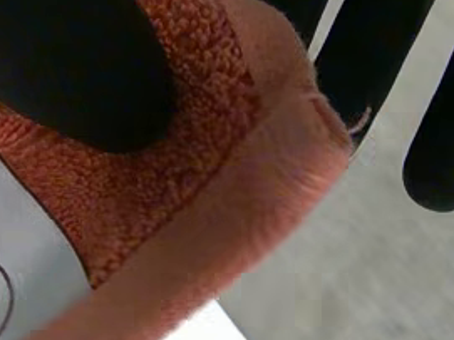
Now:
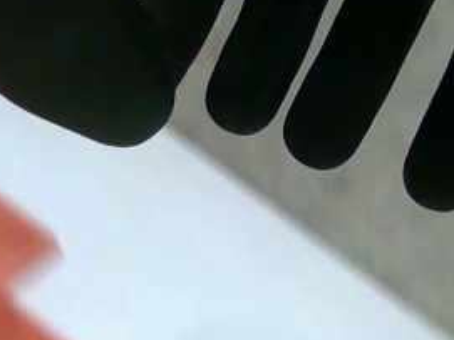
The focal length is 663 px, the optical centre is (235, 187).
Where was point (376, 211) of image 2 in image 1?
out of view
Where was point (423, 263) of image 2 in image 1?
out of view
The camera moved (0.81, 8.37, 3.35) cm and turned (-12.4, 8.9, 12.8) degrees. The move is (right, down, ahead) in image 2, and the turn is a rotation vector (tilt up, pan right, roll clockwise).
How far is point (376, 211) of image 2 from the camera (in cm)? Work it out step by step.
Match in image 1: out of view, so can't triangulate
Depth by eye ≈ 69.3 cm
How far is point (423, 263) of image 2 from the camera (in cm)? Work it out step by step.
Match in image 1: out of view, so can't triangulate
Depth by eye ≈ 68.1 cm
